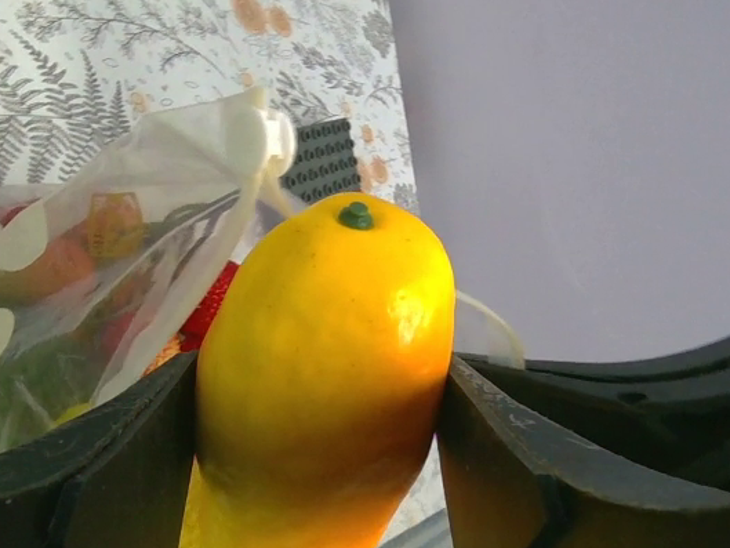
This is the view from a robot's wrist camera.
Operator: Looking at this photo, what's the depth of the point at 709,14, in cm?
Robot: 56.2 cm
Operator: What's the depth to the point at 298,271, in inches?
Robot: 4.4 in
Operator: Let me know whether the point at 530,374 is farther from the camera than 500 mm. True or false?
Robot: false
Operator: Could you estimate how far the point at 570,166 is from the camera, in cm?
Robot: 63.2 cm
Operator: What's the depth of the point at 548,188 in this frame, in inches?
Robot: 25.4 in
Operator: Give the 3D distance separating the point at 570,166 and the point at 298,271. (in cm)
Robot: 57.7 cm
